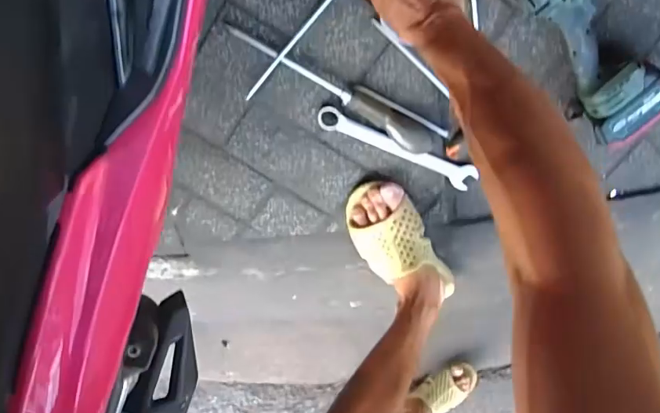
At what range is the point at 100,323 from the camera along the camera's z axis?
21.5 centimetres

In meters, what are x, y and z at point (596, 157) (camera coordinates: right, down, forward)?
(0.380, -0.058, 0.612)

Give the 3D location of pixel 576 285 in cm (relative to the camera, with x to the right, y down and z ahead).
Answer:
(12.4, 4.2, 21.8)

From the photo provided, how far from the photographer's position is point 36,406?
7.25 inches

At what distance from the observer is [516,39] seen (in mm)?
524

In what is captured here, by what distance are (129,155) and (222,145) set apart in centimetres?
43.7

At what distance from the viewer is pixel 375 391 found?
1.792ft

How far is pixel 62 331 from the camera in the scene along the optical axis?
193 millimetres

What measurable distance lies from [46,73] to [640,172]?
739 millimetres

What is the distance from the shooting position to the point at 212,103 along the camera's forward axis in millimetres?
607

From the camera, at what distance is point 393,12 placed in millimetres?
424

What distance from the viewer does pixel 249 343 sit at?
107.1cm

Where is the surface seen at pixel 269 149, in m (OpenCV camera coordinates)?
(-0.081, -0.077, 0.644)

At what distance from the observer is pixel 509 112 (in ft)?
0.97
